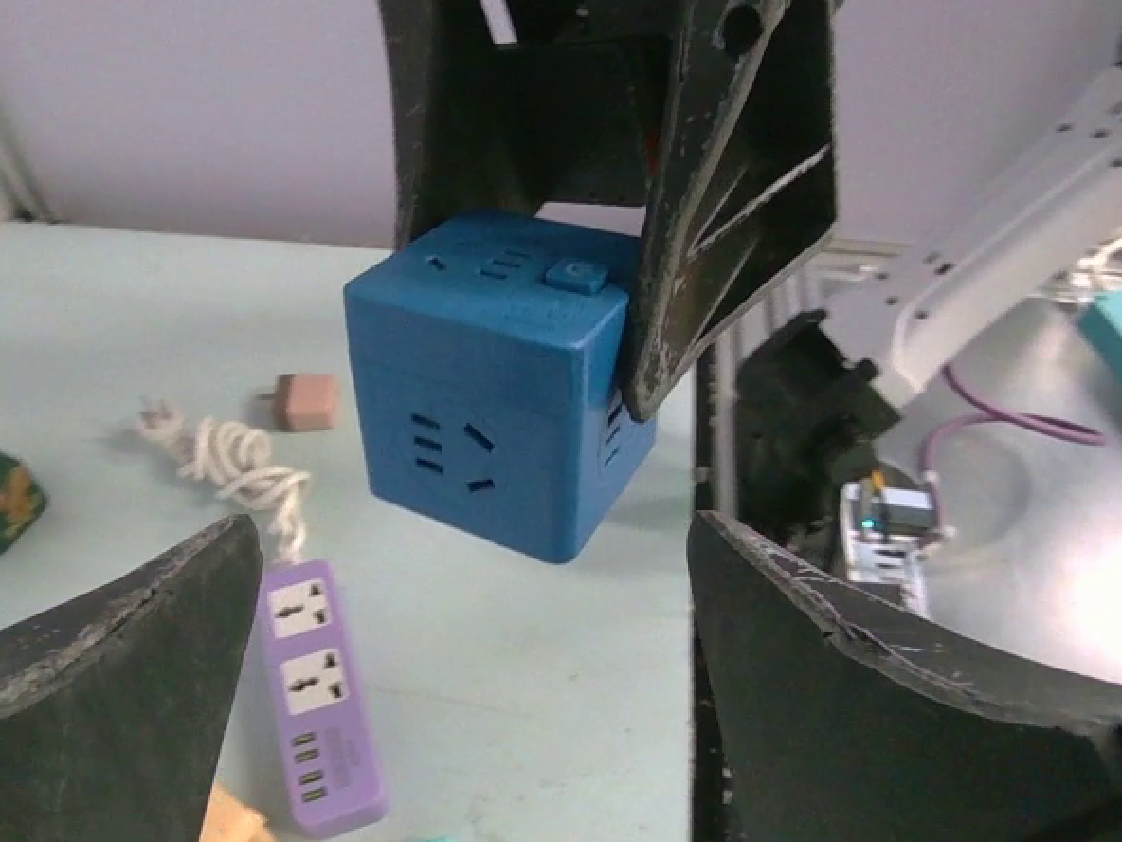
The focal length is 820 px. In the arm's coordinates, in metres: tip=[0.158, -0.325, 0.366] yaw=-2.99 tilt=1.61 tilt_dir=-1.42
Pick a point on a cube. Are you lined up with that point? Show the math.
Cube: pixel (505, 442)
Spot straight below the gripper: below the picture
Gap right in the picture: about 0.007 m
Gap up in the picture: about 0.030 m
Picture right, in the arm's axes = (cos(yaw), sin(yaw)) = (cos(-2.99), sin(-2.99)) = (-0.989, -0.151)
Picture up, in the arm's axes = (-sin(yaw), cos(yaw)) = (0.151, -0.989)
Move = gap right * picture right + gap up * picture up = 0.007 * (-0.989, -0.151) + 0.030 * (0.151, -0.989) = (-0.002, -0.031) m
Target = tip + move = (0.158, -0.325) + (-0.002, -0.031) = (0.156, -0.356) m
Length of the move = sqrt((-0.002)^2 + (-0.031)^2) = 0.031 m
Lined up (within 0.02 m)? 0.031 >= 0.02, so no
